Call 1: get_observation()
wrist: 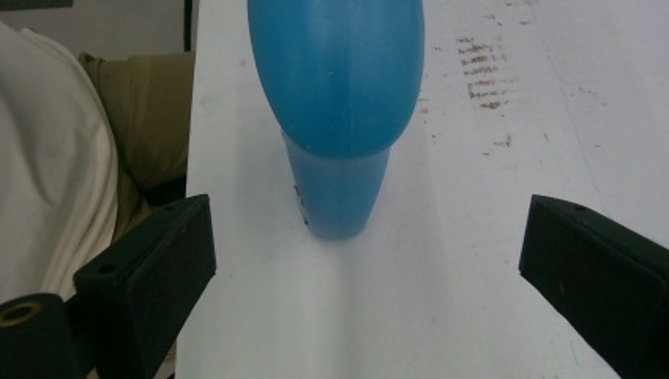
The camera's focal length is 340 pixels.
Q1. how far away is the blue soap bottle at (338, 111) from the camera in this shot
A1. 3.7 inches

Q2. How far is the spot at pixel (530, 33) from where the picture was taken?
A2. 11.8 inches

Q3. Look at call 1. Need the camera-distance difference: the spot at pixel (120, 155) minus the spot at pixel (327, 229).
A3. 8.4 inches

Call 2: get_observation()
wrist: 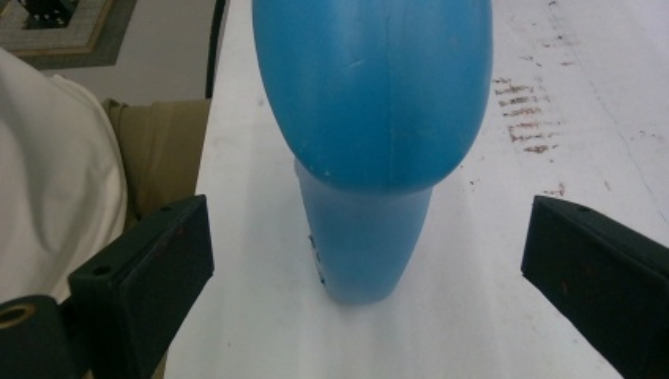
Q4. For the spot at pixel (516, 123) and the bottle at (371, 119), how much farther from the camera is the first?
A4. 7.4 inches

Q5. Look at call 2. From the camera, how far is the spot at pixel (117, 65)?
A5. 50.0 inches

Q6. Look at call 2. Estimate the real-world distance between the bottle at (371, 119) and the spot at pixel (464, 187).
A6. 7.3 inches

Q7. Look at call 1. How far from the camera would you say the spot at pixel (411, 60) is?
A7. 3.8 inches

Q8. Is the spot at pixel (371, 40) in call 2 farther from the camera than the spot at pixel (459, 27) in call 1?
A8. no

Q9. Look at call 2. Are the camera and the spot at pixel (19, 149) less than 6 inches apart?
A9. no

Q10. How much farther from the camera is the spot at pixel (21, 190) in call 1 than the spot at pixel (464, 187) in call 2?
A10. 2.6 inches

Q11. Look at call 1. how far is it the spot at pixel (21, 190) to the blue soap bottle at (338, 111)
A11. 13.4 inches

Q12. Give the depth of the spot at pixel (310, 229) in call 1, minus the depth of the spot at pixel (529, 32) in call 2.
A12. -2.4 inches

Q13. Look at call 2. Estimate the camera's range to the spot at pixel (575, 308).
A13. 3.1 inches

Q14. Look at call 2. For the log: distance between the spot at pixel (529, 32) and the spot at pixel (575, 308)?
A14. 11.6 inches

